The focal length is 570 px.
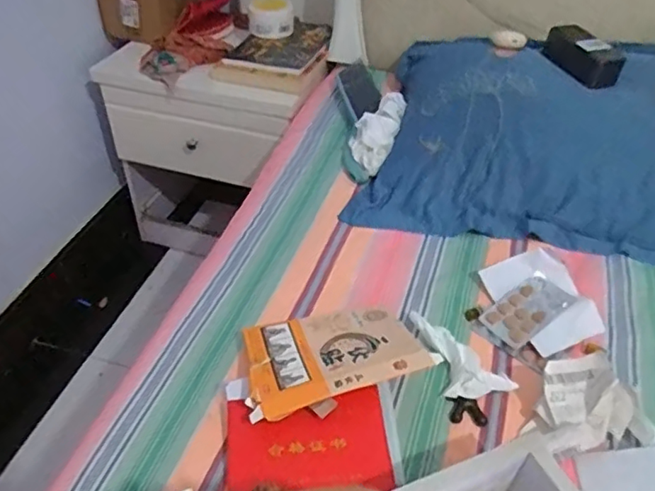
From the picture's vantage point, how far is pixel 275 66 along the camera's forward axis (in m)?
1.110

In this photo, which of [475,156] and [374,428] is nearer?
[374,428]

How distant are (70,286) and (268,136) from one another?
0.644 meters

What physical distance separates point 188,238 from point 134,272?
166mm

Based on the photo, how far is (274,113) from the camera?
3.766ft

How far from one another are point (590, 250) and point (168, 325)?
0.596 meters

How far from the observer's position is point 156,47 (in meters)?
1.132

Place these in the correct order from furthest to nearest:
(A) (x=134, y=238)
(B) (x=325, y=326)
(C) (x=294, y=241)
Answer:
(A) (x=134, y=238)
(C) (x=294, y=241)
(B) (x=325, y=326)

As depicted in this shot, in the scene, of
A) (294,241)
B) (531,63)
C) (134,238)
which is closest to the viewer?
(294,241)

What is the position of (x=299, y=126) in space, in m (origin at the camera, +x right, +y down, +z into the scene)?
(-0.053, -0.222, 1.061)

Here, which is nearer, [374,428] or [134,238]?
[374,428]

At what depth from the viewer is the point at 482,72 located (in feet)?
2.991

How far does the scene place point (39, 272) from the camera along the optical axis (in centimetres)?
120.5

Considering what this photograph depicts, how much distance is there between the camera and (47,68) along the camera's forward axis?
134.2 cm

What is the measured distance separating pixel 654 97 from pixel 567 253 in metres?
0.302

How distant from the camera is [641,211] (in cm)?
81.7

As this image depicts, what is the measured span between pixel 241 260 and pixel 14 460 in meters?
0.651

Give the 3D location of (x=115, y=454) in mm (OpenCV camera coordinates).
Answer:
(-220, 217, 573)

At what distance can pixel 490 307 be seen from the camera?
0.723 meters

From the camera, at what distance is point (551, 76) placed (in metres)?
0.911

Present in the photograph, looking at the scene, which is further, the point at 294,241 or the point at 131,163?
the point at 131,163

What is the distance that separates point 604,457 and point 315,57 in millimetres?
875

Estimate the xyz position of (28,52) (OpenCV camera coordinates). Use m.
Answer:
(-0.671, -0.435, 1.254)
